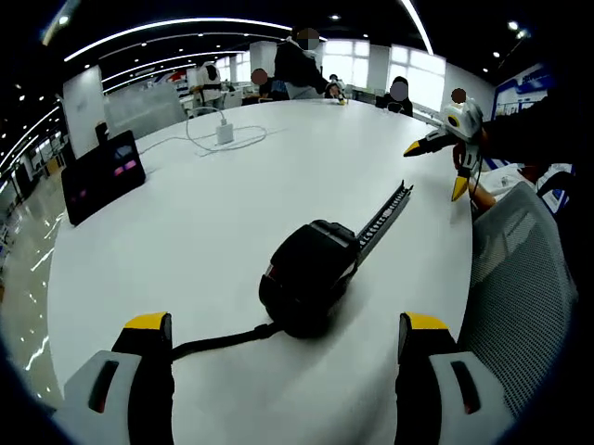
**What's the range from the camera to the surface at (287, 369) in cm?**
Approximately 13.0 cm

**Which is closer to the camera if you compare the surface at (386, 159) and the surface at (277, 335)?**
The surface at (277, 335)

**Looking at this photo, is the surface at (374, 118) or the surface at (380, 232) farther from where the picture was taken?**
The surface at (374, 118)

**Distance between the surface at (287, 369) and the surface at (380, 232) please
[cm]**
Approximately 19.8 cm

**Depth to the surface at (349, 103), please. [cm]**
Approximately 135.8 cm

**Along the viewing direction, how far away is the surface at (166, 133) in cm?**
Approximately 66.7 cm

